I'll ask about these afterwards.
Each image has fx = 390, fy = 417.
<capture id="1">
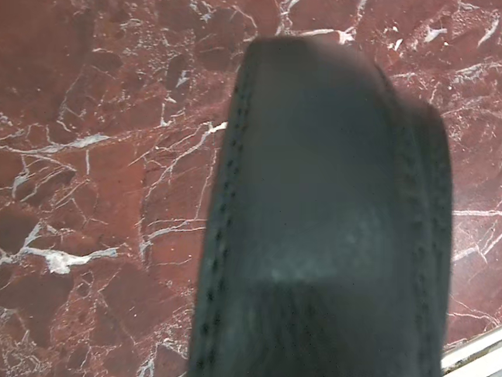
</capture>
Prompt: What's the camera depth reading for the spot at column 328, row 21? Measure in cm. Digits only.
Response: 38

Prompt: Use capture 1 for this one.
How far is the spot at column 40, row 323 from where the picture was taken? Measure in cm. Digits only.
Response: 42

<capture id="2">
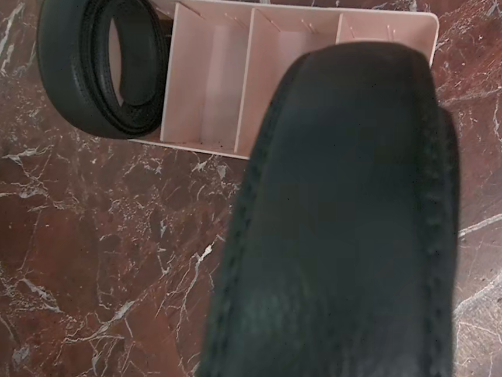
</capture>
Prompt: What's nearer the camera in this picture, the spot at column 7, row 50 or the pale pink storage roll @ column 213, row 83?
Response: pale pink storage roll @ column 213, row 83

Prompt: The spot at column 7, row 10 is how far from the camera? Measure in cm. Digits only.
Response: 51

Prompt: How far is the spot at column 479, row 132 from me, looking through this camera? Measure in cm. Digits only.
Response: 32

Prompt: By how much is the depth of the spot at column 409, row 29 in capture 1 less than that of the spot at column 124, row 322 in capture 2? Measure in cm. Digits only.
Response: 9

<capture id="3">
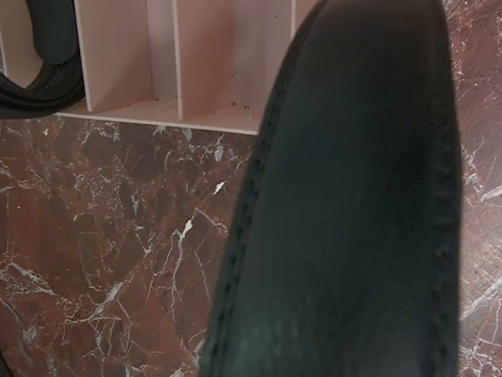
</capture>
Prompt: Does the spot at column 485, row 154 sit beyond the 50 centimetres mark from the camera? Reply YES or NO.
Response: NO.

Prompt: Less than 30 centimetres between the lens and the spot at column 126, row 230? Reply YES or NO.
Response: NO.

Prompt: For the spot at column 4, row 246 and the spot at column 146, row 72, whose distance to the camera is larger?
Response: spot at column 4, row 246

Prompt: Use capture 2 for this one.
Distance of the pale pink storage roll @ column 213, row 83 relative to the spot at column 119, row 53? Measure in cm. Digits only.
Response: 9

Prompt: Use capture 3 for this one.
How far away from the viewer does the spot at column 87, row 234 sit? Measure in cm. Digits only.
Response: 42

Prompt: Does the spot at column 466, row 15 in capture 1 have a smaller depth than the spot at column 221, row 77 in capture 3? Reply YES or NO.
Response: NO.

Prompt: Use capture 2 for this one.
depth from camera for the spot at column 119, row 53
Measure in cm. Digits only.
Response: 39

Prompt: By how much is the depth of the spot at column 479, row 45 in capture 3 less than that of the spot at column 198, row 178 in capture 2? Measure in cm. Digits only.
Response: 21

